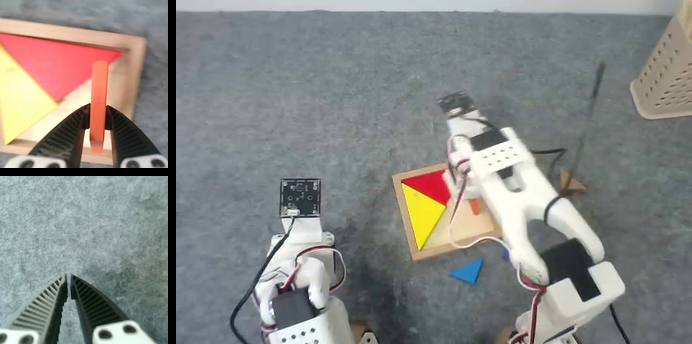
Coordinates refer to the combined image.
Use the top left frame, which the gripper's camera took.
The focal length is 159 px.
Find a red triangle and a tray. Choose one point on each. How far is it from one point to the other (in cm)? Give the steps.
Red triangle: at (53, 67), depth: about 12.2 cm
Tray: at (133, 45), depth: about 12.0 cm
Difference in the image plane: about 6.3 cm
Depth difference = 12.2 - 12.0 = 0.2 cm
Distance = sqrt(difference in the image plane^2 + depth difference^2) = sqrt(6.3^2 + 0.2^2) = 6.3 cm
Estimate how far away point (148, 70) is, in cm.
13.6
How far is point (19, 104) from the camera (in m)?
0.132
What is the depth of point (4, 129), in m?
0.142
